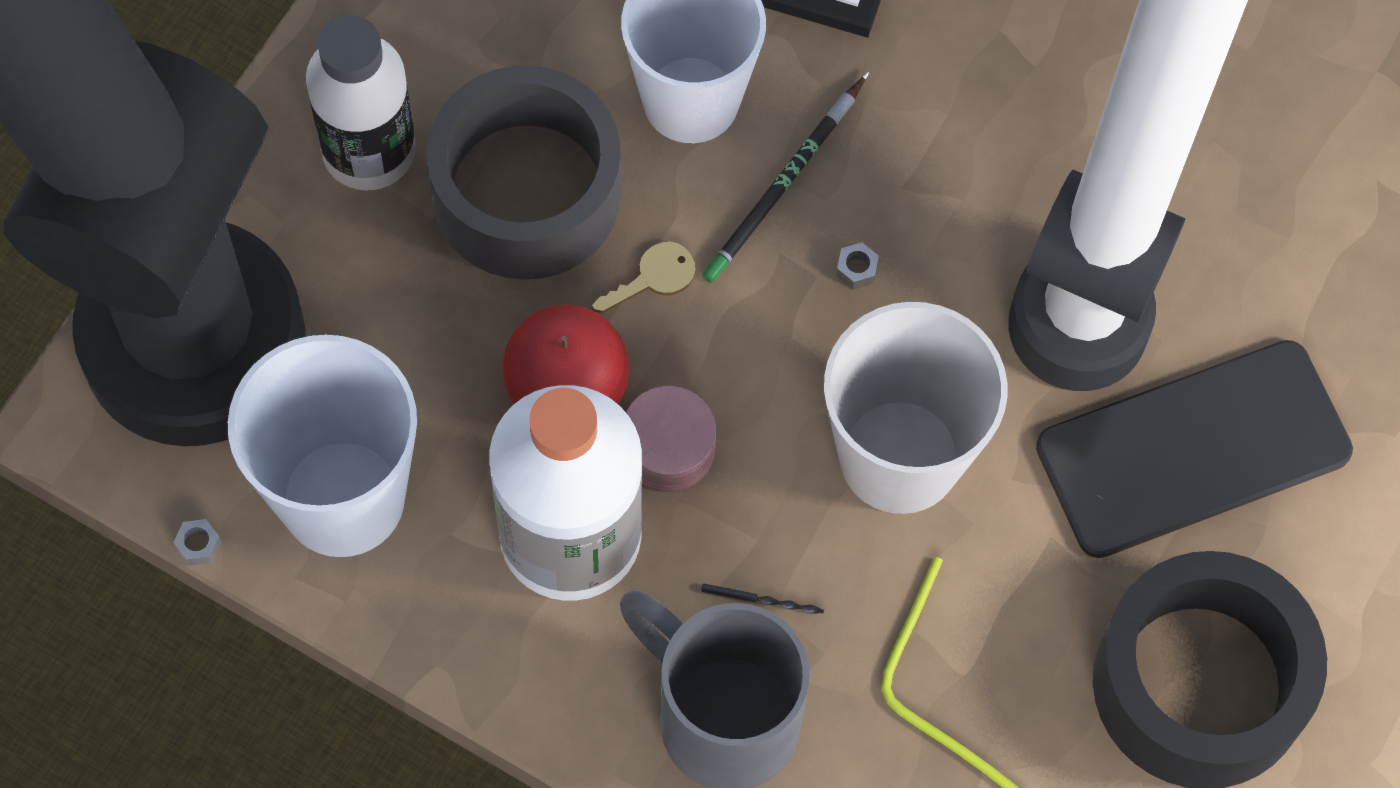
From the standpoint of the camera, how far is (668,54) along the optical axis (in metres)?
1.62

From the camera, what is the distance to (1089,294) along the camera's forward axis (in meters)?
1.48

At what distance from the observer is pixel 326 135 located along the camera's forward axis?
1.56m

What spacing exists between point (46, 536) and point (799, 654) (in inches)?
38.24

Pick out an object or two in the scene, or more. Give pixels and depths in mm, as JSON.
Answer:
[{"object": "cylinder", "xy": [673, 437], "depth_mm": 1530}, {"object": "bottle", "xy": [567, 491], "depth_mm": 1414}]

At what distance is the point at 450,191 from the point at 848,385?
219 millimetres

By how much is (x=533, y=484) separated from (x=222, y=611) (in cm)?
87.2

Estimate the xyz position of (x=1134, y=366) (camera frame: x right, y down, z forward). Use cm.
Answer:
(21.6, -1.4, 157.1)

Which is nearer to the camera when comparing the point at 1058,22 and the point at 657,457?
the point at 657,457

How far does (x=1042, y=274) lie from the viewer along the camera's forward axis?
1480mm

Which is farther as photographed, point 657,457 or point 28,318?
point 28,318

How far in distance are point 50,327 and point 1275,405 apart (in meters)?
1.07

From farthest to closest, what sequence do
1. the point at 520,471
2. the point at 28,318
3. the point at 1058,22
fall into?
the point at 28,318 → the point at 1058,22 → the point at 520,471

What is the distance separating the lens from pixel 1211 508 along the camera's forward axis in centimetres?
154.2

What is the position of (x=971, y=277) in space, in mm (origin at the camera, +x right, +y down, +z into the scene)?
(137, -59, 1593)

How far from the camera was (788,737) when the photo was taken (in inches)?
56.92

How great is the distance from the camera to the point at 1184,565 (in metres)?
1.49

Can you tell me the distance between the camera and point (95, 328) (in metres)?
1.54
